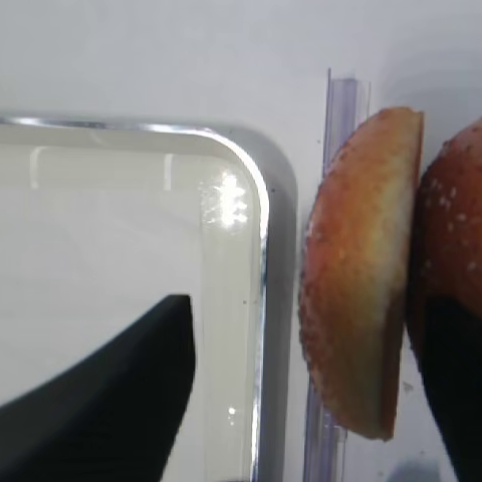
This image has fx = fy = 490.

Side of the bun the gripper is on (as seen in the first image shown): left
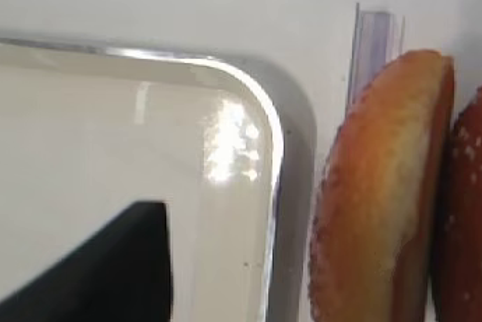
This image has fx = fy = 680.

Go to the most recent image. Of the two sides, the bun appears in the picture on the right.
